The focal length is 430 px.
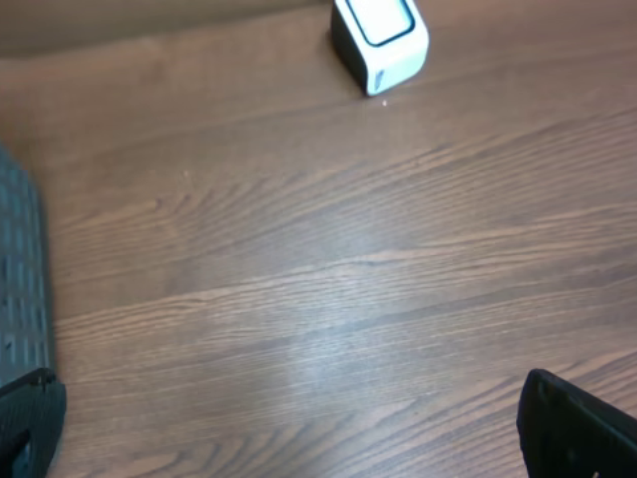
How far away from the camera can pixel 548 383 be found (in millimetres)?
89

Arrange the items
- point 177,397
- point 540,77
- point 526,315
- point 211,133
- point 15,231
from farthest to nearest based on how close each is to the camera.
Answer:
point 540,77, point 211,133, point 526,315, point 177,397, point 15,231

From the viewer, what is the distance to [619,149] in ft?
1.876

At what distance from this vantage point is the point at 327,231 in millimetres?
513

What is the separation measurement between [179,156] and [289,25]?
24.5 centimetres

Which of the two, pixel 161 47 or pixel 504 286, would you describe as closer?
pixel 504 286

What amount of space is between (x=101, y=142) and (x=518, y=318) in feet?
1.779

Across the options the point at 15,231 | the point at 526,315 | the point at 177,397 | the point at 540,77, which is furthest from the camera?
the point at 540,77

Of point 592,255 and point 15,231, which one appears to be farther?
point 592,255

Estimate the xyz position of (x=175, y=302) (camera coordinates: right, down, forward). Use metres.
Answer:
(-0.162, 0.071, 0.476)

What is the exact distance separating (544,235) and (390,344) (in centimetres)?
22.8

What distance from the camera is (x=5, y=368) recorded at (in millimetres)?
326

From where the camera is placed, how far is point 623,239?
0.536 m

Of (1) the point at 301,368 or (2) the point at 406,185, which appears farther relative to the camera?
(2) the point at 406,185

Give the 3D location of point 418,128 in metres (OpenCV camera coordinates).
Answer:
(0.126, -0.141, 0.563)

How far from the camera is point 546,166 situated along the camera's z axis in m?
0.558

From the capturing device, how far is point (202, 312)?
1.557 feet

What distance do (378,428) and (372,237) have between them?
0.685 feet

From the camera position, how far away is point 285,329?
0.476m

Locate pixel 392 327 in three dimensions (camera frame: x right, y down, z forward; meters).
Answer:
(0.080, 0.098, 0.486)

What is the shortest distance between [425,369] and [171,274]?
0.301 meters

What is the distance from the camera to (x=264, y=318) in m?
0.478

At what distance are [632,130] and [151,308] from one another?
636 millimetres
